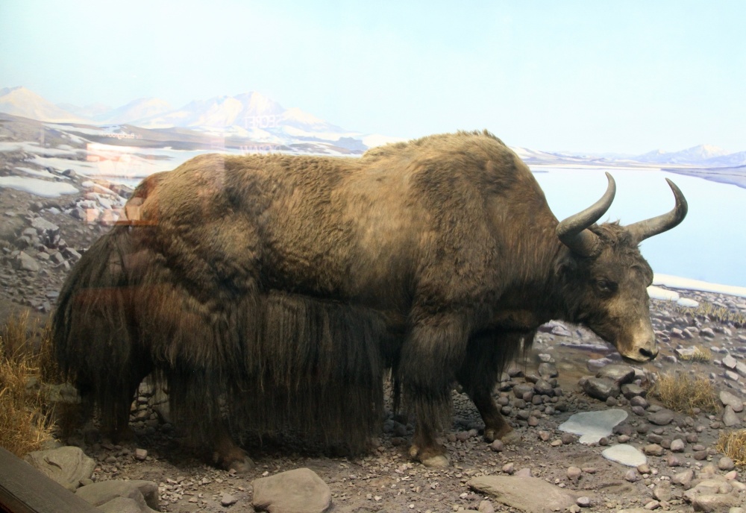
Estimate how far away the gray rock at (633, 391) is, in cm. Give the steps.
Endpoints: (621, 392), (644, 388)
True span ≈ 14.2 cm
Apparent span = √((644 − 621)² + (392 − 388)²) = 23 px
Focal length ≈ 720 px
Depth = focal length × true span / apparent span = 720 × 14.2 / 23 = 444.5 cm
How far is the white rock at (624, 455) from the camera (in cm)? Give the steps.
Endpoints: (604, 449), (646, 463)
True span ≈ 22.7 cm
Apparent span = √((646 − 604)² + (463 − 449)²) = 44 px
Depth = focal length × true span / apparent span = 720 × 22.7 / 44 = 371.5 cm
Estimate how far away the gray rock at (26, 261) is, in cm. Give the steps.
Endpoints: (13, 259), (40, 267)
True span ≈ 15.3 cm
Apparent span = √((40 − 13)² + (267 − 259)²) = 28 px
Depth = focal length × true span / apparent span = 720 × 15.3 / 28 = 393.4 cm
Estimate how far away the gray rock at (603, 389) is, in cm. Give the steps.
Endpoints: (583, 382), (619, 394)
True span ≈ 24.1 cm
Apparent span = √((619 − 583)² + (394 − 382)²) = 38 px
Depth = focal length × true span / apparent span = 720 × 24.1 / 38 = 456.6 cm
